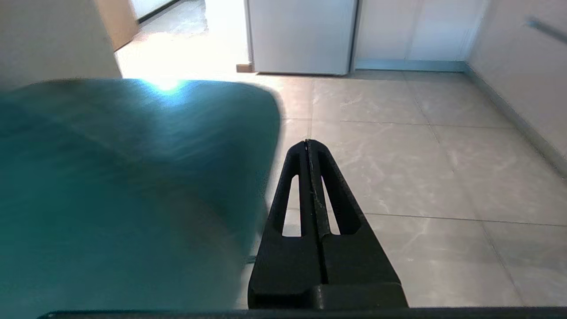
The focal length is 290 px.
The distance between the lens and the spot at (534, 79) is 4.0 feet.
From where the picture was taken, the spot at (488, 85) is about 5.1 feet away.
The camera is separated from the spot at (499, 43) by 4.8 feet.
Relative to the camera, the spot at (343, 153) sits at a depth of 4.1 feet.
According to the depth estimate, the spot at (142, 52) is 7.4 feet from the camera.
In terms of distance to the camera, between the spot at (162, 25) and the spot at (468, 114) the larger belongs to the spot at (162, 25).
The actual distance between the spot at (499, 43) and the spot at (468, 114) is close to 1.3 feet.
